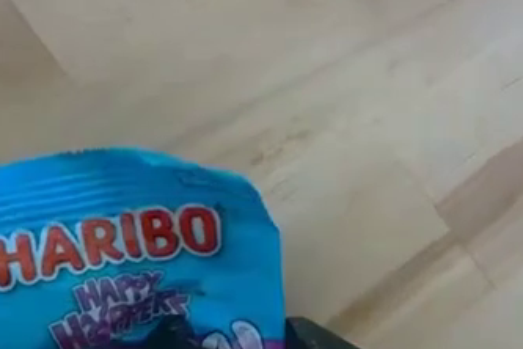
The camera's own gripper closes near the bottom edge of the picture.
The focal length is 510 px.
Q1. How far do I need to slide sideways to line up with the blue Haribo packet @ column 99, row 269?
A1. The lateral offset of the blue Haribo packet @ column 99, row 269 from the gripper fingertips is 2.7 cm to the left.

